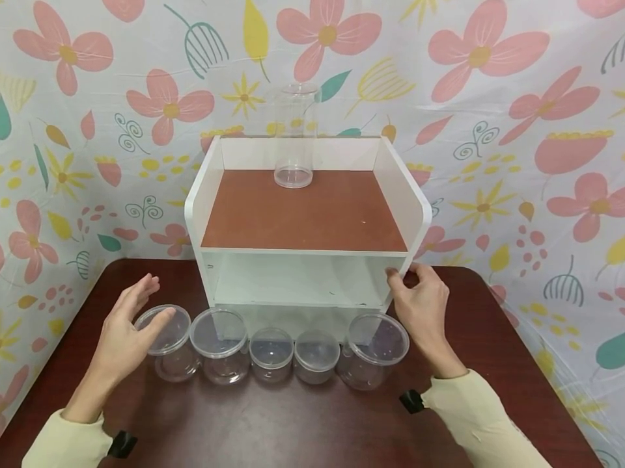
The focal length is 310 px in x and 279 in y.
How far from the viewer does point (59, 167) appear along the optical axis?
56.3 centimetres

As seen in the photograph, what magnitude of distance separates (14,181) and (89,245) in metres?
0.285

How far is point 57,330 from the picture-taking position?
589 mm

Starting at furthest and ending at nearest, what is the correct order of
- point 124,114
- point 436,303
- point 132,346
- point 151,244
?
point 151,244
point 124,114
point 436,303
point 132,346

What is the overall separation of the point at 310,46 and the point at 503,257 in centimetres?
69.4

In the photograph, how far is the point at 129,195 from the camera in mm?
654

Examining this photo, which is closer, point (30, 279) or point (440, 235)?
point (30, 279)

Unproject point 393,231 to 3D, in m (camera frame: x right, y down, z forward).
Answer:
(0.121, -0.004, 0.498)

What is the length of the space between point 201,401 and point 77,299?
1.295 feet

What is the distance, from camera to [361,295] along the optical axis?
583 millimetres

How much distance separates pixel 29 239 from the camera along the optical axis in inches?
18.42

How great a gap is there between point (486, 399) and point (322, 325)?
32.9cm

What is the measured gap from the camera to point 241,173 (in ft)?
2.013

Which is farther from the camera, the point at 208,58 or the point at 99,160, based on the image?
the point at 99,160

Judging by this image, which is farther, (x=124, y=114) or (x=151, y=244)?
(x=151, y=244)

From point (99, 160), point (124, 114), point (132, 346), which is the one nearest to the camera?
point (132, 346)

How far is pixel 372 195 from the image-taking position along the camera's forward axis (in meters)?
0.582

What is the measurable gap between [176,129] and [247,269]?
321 mm

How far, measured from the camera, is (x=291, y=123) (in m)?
0.569

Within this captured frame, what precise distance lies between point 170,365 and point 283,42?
0.690 meters

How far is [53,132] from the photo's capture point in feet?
1.709

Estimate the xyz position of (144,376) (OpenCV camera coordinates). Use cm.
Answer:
(-33.2, 31.5, 57.0)

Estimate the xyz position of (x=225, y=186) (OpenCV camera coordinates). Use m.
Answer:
(-0.166, -0.101, 0.573)
